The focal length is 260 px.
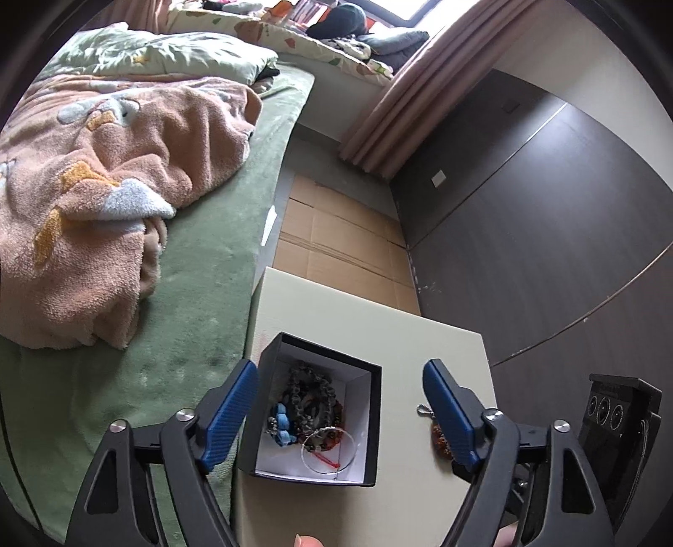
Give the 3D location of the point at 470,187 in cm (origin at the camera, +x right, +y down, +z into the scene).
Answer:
(62.1, -49.5, 103.5)

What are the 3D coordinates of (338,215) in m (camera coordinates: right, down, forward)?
(-0.001, -0.374, 1.215)

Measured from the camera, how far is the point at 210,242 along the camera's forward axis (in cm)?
27.1

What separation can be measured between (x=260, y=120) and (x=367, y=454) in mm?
642

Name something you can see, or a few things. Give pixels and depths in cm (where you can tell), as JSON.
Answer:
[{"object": "thin silver wire hoop", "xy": [331, 447]}, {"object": "cream table", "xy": [421, 337], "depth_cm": 38.0}, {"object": "pink blanket", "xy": [105, 176]}, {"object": "black jewelry box", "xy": [369, 424], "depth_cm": 20.8}, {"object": "dark wall", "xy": [547, 236], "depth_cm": 65.5}, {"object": "green bed", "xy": [201, 268], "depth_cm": 25.1}]

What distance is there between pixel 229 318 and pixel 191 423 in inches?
7.50

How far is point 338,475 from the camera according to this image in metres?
0.208

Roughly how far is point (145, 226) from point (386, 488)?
0.372m

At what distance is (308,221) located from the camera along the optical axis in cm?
108.1

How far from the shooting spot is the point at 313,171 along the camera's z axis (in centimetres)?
132.3

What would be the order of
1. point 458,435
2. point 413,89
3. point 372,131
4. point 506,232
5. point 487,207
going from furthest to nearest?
point 372,131 > point 413,89 > point 487,207 > point 506,232 > point 458,435

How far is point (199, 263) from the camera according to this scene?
0.825 ft

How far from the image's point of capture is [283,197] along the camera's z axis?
1.084 meters

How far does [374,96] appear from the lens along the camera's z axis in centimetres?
121.7

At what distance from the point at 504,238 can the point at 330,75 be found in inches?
50.56

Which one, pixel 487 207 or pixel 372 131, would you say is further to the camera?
pixel 372 131

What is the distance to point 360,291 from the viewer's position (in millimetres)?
1017

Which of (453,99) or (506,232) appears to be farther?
(453,99)
